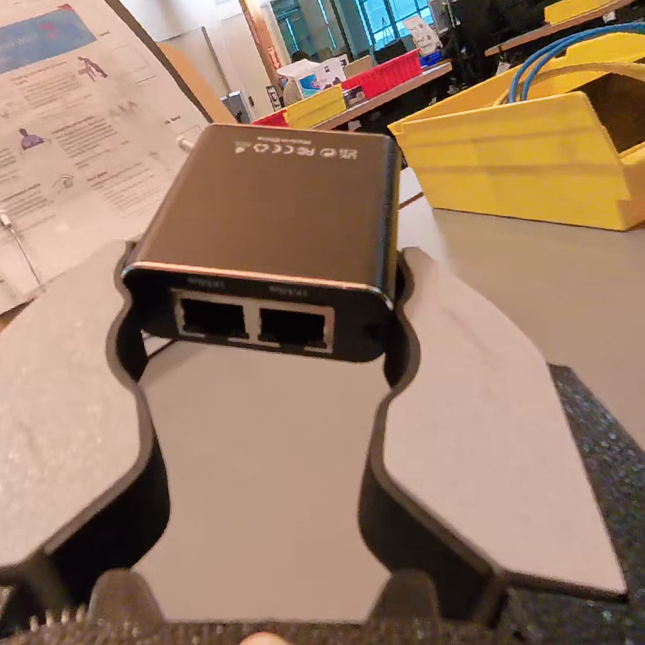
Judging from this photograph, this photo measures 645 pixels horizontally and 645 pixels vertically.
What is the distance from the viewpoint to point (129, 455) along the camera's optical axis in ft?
0.24

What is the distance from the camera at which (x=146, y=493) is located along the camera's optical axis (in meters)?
0.07

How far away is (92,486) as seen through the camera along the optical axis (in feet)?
0.22

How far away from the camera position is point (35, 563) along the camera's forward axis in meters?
0.06

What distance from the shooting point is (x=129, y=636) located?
0.05 metres

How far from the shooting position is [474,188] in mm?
525

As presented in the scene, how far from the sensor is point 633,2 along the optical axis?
9.859ft

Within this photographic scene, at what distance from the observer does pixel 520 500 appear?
72 mm

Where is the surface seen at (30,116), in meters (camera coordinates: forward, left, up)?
(0.488, 0.283, 0.197)

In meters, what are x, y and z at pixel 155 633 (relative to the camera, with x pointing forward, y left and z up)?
(0.052, 0.016, -0.029)

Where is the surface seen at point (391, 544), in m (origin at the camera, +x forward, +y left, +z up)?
(0.076, -0.008, -0.030)

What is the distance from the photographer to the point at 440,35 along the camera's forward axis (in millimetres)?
4945
